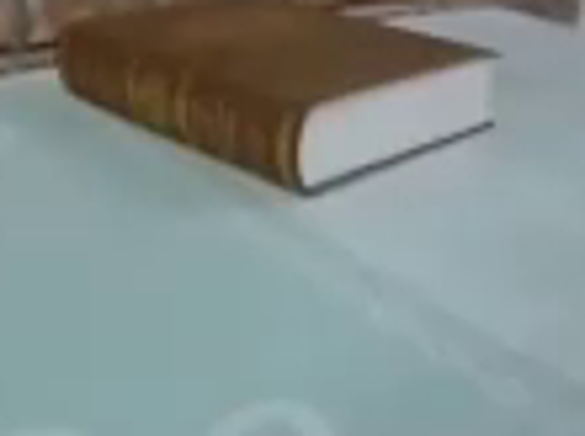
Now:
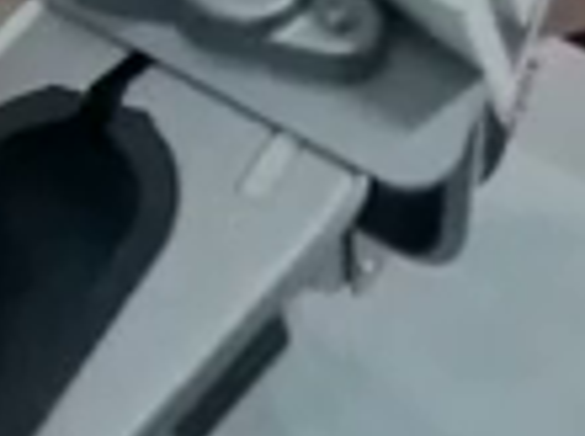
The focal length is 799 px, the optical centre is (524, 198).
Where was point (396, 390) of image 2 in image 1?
[457, 314]
